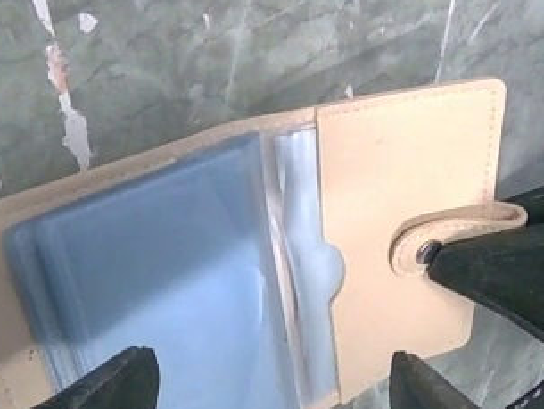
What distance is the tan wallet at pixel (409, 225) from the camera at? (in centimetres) 21.9 cm
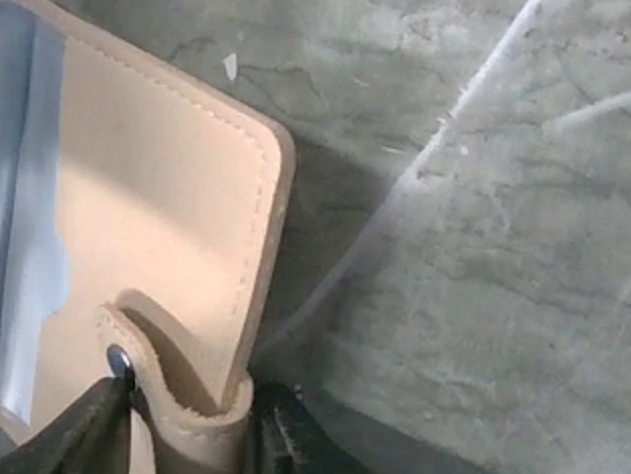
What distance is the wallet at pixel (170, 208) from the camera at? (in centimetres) 13.4 cm
